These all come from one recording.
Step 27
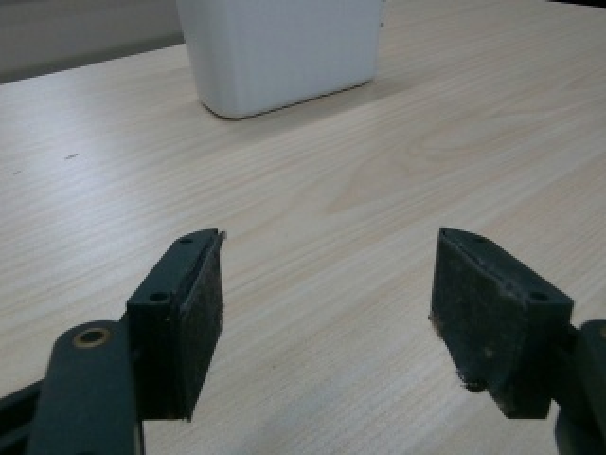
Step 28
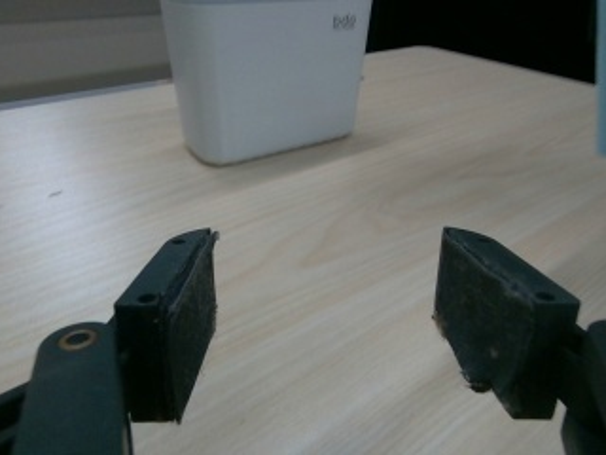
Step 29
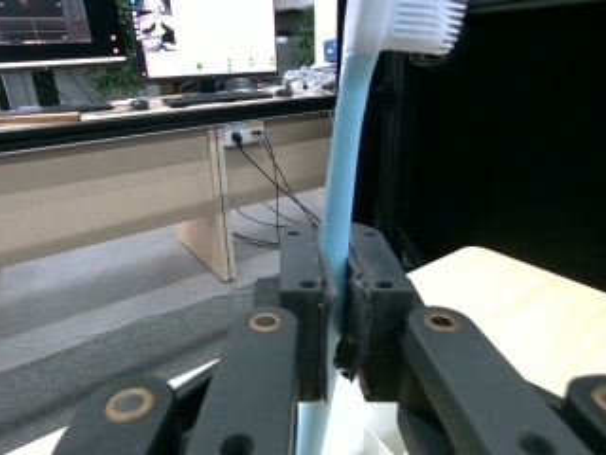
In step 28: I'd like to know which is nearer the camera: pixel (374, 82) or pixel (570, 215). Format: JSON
{"answer": "pixel (570, 215)"}
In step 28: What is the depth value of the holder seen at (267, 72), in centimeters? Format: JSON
{"answer_cm": 28.2}
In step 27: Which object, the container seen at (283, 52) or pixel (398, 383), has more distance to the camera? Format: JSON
{"answer": "container seen at (283, 52)"}
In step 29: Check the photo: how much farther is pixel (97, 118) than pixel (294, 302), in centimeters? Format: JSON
{"answer_cm": 82.3}
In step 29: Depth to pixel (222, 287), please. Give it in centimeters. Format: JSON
{"answer_cm": 173.9}
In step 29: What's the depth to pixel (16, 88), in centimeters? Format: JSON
{"answer_cm": 169.0}
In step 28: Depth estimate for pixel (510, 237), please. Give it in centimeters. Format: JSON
{"answer_cm": 25.0}
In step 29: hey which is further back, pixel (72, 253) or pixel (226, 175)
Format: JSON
{"answer": "pixel (72, 253)"}
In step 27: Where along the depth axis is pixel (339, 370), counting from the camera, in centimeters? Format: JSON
{"answer_cm": 13.9}
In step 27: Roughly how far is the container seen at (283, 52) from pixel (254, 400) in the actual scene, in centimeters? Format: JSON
{"answer_cm": 22.9}
